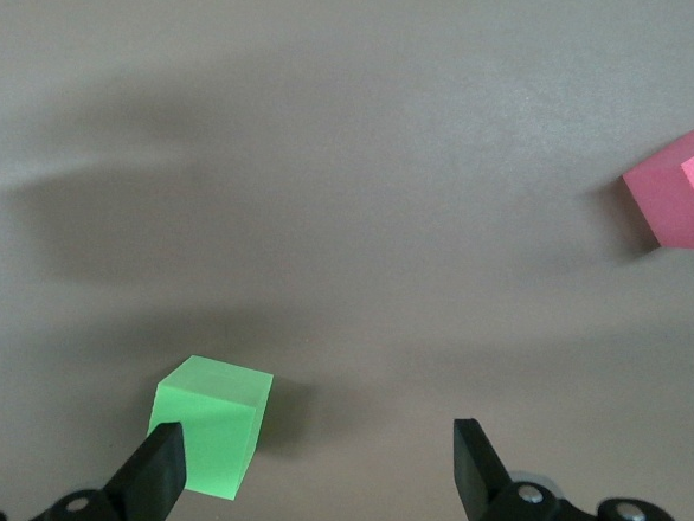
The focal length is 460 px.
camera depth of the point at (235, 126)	313 mm
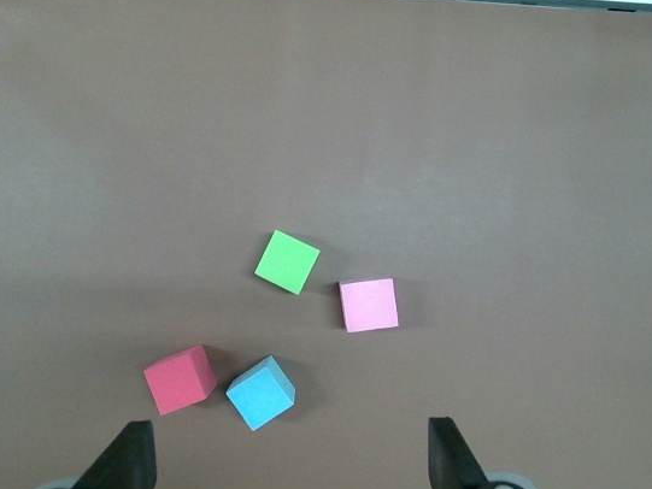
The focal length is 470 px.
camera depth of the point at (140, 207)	621 mm
